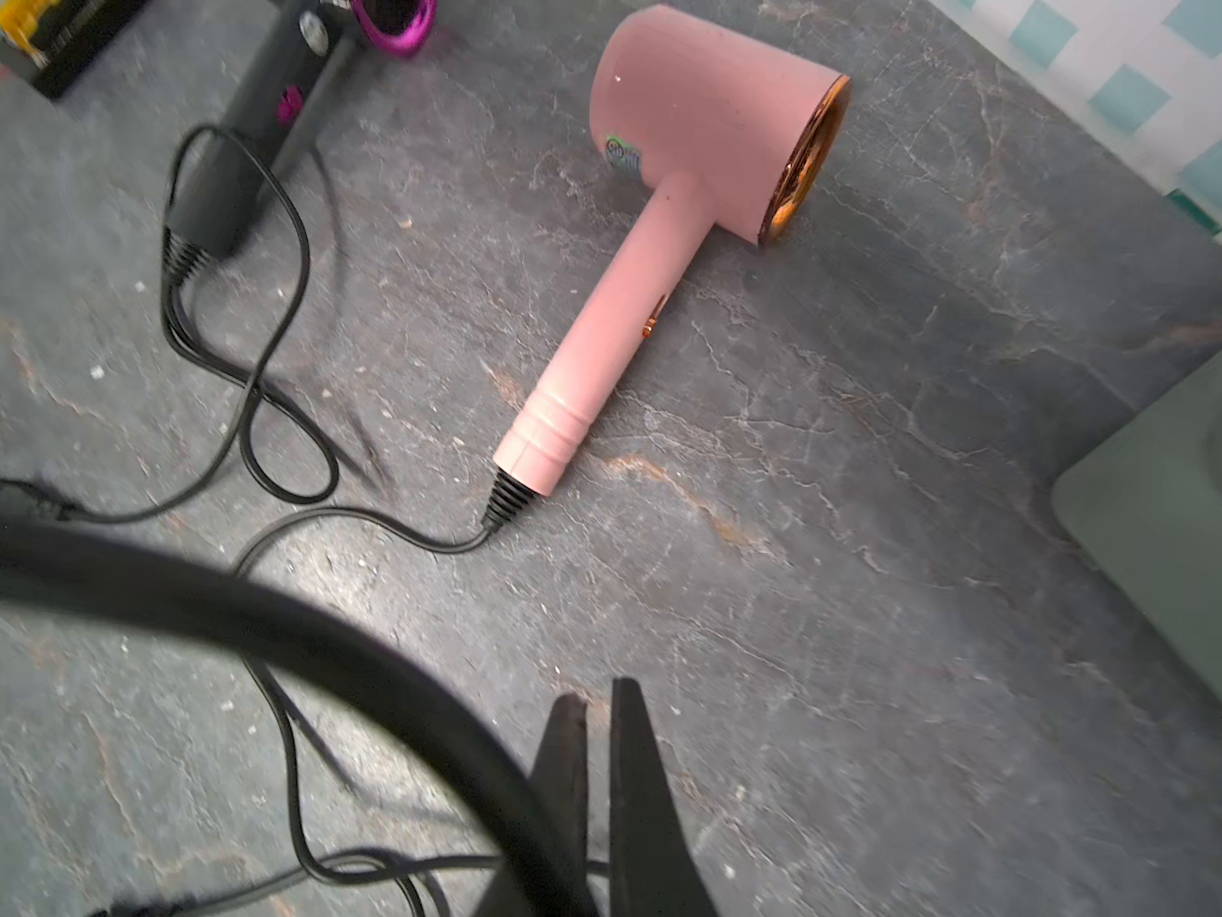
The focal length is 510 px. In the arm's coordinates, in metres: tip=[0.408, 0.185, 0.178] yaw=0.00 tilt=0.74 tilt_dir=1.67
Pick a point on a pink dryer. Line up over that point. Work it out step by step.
Pink dryer: at (705, 135)
Spot straight below the gripper: (618, 653)
Offset right in the image ≈ 0.046 m
Offset up in the image ≈ 0.217 m
Image right, in the arm's axes = (cos(yaw), sin(yaw)) = (cos(0.00), sin(0.00)) = (1.000, 0.000)
Image up, in the arm's axes = (-sin(yaw), cos(yaw)) = (0.000, 1.000)
Move = offset right · image right + offset up · image up = 0.046 · (1.000, 0.000) + 0.217 · (0.000, 1.000) = (0.046, 0.217) m
Goal = tip + move = (0.408, 0.185) + (0.046, 0.217) = (0.454, 0.402) m
Distance to move = √(0.046² + 0.217²) = 0.222 m
Lined up before moving (within 0.02 m)? 0.222 ≥ 0.02, so no
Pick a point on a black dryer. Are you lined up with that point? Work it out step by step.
Black dryer: at (260, 144)
Spot straight below the gripper: (618, 653)
Offset right in the image ≈ -0.219 m
Offset up in the image ≈ 0.278 m
Image right, in the arm's axes = (cos(yaw), sin(yaw)) = (cos(0.00), sin(0.00)) = (1.000, 0.000)
Image up, in the arm's axes = (-sin(yaw), cos(yaw)) = (0.000, 1.000)
Move = offset right · image right + offset up · image up = -0.219 · (1.000, 0.000) + 0.278 · (0.000, 1.000) = (-0.219, 0.278) m
Goal = tip + move = (0.408, 0.185) + (-0.219, 0.278) = (0.189, 0.463) m
Distance to move = √((-0.219)² + 0.278²) = 0.354 m
Lined up (within 0.02 m)? 0.354 ≥ 0.02, so no
